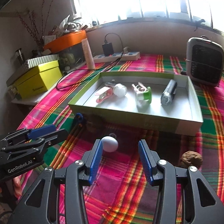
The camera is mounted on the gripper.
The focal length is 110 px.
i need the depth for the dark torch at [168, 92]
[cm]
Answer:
17.5 cm
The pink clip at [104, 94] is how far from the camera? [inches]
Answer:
9.2 in
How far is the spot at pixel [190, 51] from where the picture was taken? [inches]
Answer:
7.3 in
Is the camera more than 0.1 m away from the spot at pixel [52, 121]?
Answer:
yes
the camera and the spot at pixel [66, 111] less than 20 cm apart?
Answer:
no
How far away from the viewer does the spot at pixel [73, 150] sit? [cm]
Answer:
16.5 cm
